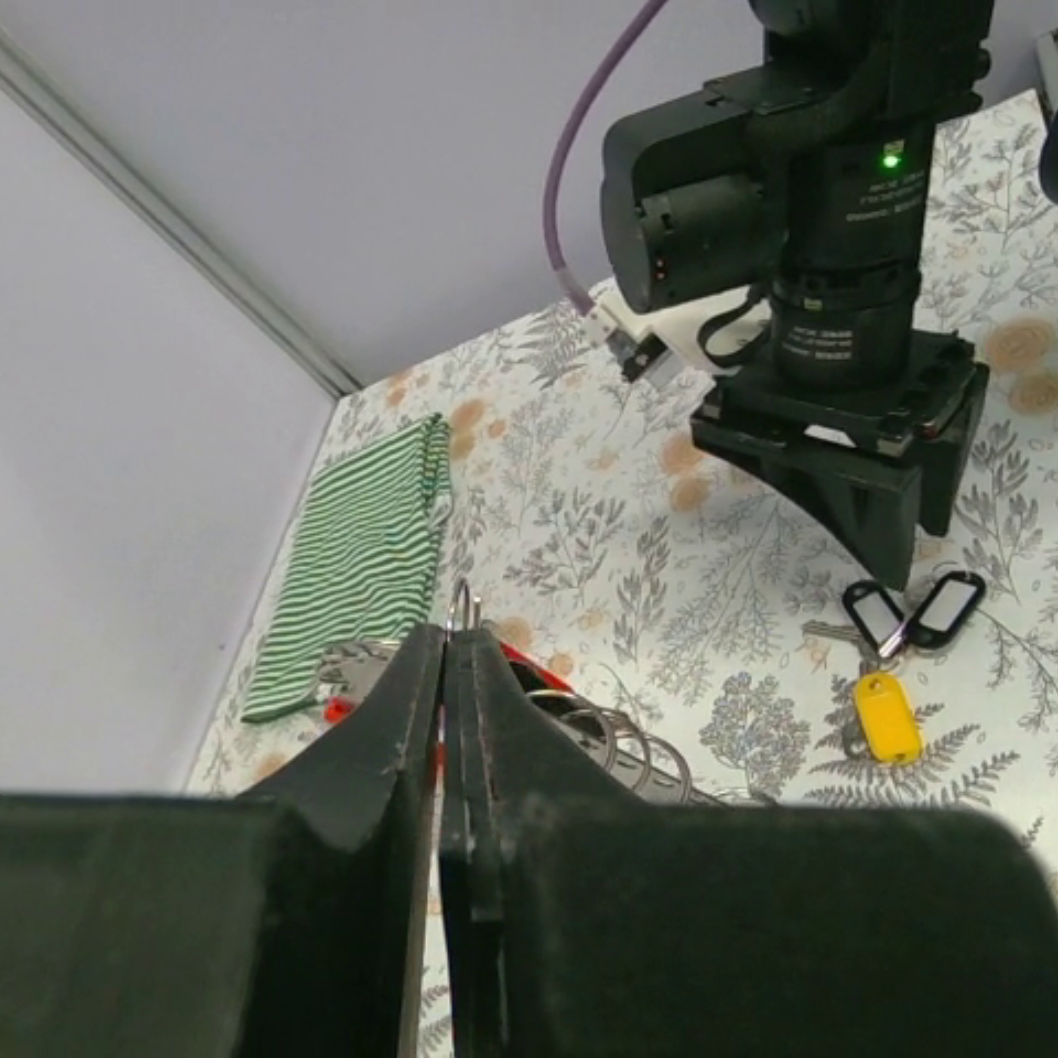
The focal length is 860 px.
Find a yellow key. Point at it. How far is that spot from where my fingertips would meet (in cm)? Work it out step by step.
Where the fingertips would meet: at (439, 648), depth ≈ 14.9 cm
Yellow key: at (884, 710), depth ≈ 40.3 cm
Forward = object depth − fingertip depth = 40.3 − 14.9 = 25.4 cm
Right of the fingertips ≈ 20.4 cm
Down from the fingertips ≈ 6.2 cm
Total distance = √(forward² + right² + down²) = √(25.4² + 20.4² + 6.2²) = 33.2 cm
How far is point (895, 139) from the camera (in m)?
0.29
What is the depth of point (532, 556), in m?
0.63
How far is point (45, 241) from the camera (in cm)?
79.2
